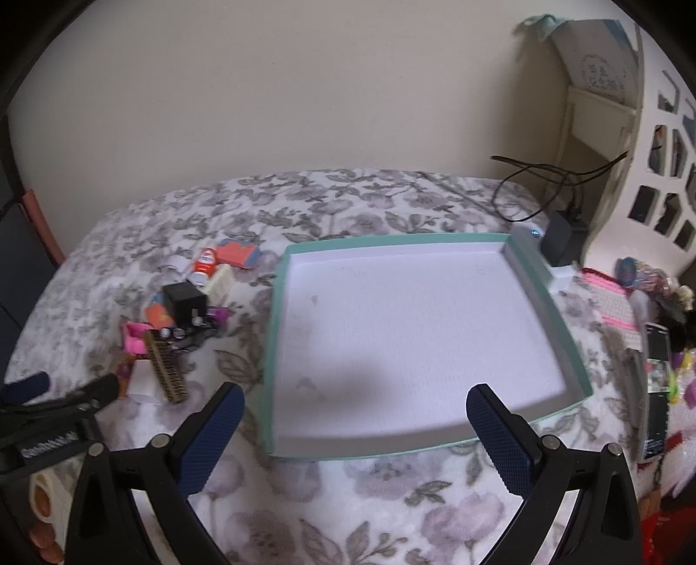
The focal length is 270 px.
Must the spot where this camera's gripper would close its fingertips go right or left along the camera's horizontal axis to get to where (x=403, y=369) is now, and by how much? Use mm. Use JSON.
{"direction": "right", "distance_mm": 45}

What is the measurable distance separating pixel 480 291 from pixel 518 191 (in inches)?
13.63

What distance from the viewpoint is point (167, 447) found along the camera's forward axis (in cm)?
5.7

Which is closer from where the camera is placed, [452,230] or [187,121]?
[452,230]

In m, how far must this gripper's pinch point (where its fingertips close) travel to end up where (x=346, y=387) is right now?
0.10

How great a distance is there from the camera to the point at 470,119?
1.348ft

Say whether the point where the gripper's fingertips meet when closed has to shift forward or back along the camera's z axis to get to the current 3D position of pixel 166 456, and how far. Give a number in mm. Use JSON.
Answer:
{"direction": "back", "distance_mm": 75}

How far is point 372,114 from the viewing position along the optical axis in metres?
0.43

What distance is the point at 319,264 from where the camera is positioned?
1.065ft

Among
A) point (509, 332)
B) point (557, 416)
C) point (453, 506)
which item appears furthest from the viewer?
point (509, 332)

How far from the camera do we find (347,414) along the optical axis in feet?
0.69

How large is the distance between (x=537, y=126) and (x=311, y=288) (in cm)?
59.3

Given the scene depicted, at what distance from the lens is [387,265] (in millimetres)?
316

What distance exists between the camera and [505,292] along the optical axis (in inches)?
11.05

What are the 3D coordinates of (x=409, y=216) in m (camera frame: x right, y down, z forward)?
(0.084, -0.135, 0.381)

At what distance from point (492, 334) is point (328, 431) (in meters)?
0.18

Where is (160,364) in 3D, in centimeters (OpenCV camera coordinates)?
(-19.1, 5.8, 21.1)

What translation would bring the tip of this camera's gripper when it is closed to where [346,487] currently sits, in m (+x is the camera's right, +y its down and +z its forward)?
(-0.006, 0.104, 0.043)

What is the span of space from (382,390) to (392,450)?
0.05 metres

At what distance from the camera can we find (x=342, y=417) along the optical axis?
0.21 meters

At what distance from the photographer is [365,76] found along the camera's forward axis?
372 millimetres

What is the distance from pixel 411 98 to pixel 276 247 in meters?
0.40

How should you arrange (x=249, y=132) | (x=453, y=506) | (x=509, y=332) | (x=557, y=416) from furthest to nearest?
(x=249, y=132) > (x=509, y=332) > (x=557, y=416) > (x=453, y=506)

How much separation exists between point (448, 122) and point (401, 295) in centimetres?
41.1

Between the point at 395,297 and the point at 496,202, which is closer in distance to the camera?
the point at 395,297

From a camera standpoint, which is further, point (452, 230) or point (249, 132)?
point (249, 132)

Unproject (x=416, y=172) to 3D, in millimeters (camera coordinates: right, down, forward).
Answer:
(128, -273, 486)
